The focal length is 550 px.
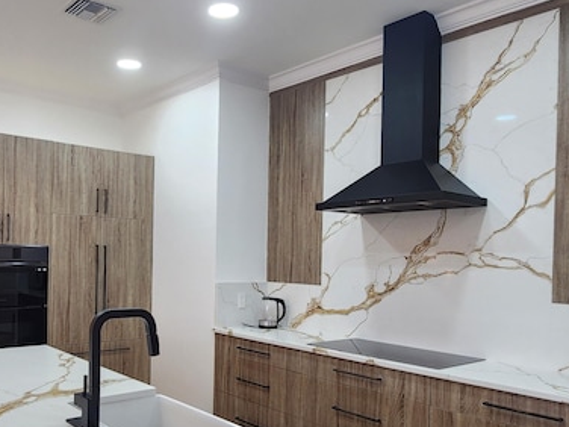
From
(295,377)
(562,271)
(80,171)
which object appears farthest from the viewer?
(80,171)

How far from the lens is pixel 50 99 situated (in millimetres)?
4553

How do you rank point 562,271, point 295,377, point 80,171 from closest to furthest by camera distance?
point 562,271
point 295,377
point 80,171

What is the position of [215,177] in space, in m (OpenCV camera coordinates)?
(-0.51, -0.25, 4.00)

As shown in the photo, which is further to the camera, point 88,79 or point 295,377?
point 88,79

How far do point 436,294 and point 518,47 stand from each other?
1.34 metres

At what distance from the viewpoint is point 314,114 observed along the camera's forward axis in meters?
4.04

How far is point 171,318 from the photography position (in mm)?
4238

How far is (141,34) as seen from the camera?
11.1 ft

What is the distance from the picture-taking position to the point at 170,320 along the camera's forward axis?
14.0 ft

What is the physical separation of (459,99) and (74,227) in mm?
2711

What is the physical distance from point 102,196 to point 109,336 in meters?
1.10

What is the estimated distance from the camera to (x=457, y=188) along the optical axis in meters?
2.99

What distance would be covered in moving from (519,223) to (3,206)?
318 centimetres

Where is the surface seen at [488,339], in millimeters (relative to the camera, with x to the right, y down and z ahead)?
(1050, 669, 3007)

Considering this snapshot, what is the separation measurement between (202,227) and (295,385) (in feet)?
4.59

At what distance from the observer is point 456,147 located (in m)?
3.25

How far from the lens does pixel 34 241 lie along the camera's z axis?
375 cm

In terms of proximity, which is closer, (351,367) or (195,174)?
(351,367)

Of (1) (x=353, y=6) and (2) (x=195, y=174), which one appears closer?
(1) (x=353, y=6)

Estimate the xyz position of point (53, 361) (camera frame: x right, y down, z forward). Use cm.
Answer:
(-104, 66, 233)

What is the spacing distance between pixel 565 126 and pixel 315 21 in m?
1.42

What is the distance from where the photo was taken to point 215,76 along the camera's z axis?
4.04 m
